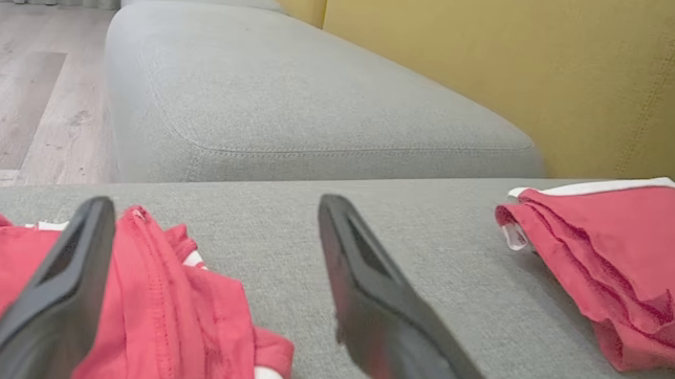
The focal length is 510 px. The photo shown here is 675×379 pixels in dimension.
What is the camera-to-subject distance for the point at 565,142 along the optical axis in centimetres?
83.9

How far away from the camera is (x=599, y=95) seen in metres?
0.79

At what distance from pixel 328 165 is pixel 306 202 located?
9.92 inches

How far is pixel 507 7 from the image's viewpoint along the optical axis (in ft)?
3.10

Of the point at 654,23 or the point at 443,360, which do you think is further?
the point at 654,23

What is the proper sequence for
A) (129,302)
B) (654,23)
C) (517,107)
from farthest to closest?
1. (517,107)
2. (654,23)
3. (129,302)

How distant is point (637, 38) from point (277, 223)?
2.005ft

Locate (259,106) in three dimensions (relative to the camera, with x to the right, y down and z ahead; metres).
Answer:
(-0.101, -0.109, 0.665)

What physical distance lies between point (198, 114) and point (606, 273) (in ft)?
1.55

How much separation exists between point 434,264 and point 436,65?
2.751ft

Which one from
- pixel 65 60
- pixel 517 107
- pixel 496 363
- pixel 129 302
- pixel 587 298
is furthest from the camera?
pixel 65 60

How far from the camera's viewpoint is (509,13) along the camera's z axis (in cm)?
94.0

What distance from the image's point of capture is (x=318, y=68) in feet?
2.82

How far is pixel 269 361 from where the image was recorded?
213mm

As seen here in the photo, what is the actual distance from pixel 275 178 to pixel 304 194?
0.21m

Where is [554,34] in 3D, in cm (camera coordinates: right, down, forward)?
(32.0, -23.6, 85.4)

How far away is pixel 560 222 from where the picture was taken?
1.107 feet

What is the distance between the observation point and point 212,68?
2.583 ft

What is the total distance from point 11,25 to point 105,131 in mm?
1583

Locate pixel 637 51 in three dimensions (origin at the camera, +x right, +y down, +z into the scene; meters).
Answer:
(0.379, -0.179, 0.750)

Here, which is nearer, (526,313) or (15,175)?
(526,313)

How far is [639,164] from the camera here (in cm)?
78.4
